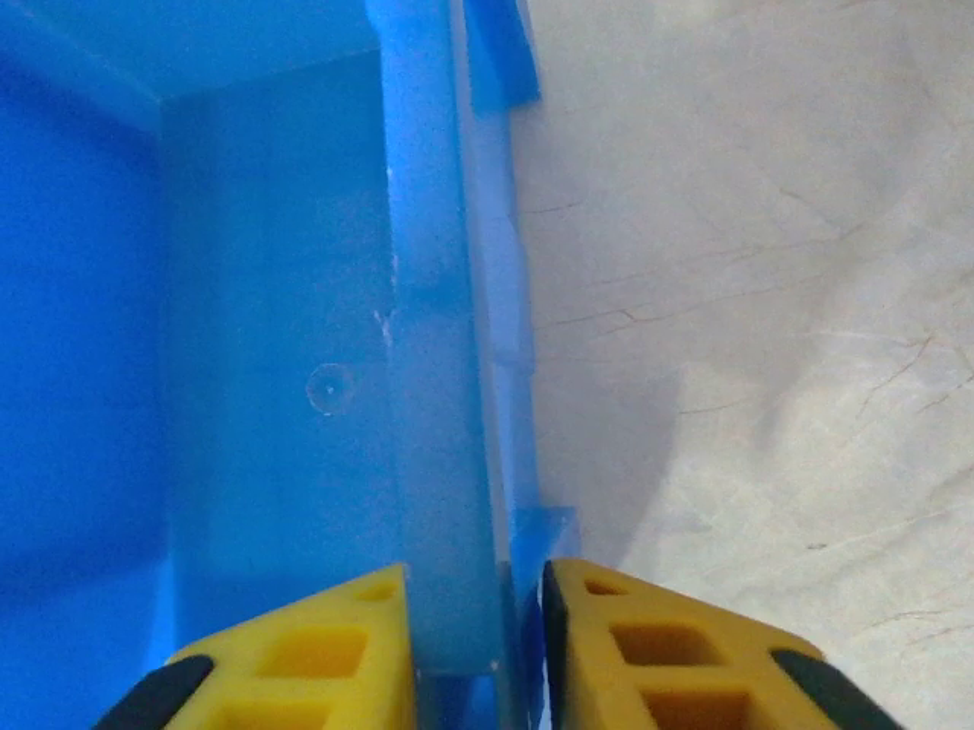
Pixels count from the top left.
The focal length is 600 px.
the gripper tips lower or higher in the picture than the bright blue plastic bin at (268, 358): Lower
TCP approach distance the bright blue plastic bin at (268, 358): 11.0 centimeters
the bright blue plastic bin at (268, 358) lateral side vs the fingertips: Left
